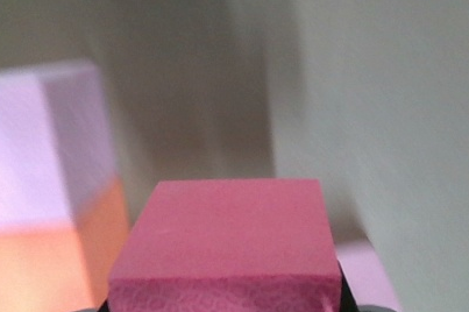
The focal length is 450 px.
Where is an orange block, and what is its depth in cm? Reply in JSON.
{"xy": [15, 279], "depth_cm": 18.9}
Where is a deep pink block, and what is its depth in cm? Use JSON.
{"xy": [225, 290], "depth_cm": 10.9}
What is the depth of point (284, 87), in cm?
23.5
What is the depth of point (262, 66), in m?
0.233
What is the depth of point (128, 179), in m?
0.245
